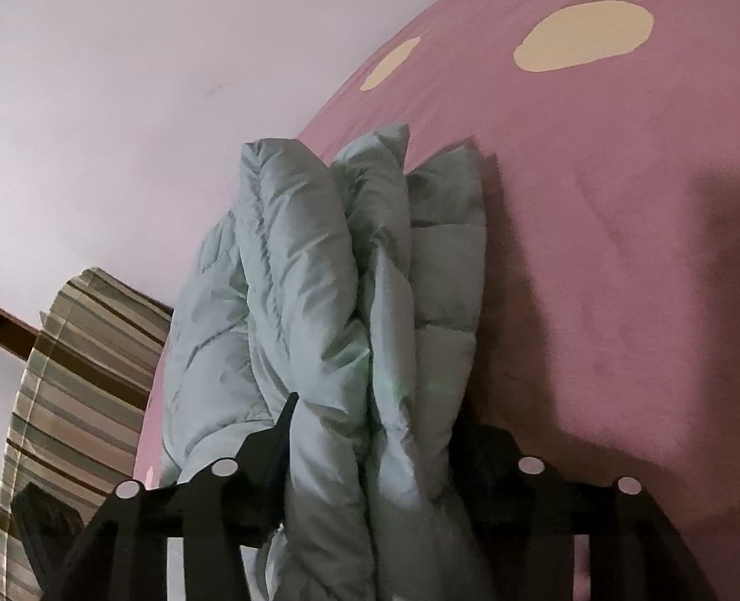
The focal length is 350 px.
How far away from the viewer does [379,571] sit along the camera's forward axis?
64mm

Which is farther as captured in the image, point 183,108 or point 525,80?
point 183,108

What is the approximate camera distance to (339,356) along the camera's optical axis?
0.285 ft

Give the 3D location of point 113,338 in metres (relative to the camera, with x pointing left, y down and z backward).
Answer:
(0.852, 0.116, -0.921)

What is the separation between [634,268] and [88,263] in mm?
1110

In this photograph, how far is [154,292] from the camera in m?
0.854

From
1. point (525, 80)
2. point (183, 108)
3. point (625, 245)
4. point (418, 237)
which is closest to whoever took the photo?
point (625, 245)

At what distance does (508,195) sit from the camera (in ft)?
0.471

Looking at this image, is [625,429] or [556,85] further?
[556,85]

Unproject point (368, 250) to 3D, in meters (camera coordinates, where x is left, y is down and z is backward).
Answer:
(0.000, -0.015, -0.105)

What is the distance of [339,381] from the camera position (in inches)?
3.30

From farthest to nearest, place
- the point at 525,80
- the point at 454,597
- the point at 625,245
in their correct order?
the point at 525,80, the point at 625,245, the point at 454,597

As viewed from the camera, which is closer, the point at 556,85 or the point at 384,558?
the point at 384,558

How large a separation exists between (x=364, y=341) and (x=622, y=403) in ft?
0.247

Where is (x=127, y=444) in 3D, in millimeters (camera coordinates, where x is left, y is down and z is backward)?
(744, 428, -798)

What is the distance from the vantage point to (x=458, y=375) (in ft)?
0.320

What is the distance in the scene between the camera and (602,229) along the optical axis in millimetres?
100

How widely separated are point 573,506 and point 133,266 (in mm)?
986

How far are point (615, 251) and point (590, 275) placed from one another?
1.2 cm

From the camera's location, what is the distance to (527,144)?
14.6 centimetres

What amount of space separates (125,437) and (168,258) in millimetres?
578

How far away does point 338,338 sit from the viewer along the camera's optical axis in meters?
0.089

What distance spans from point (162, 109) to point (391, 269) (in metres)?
0.605
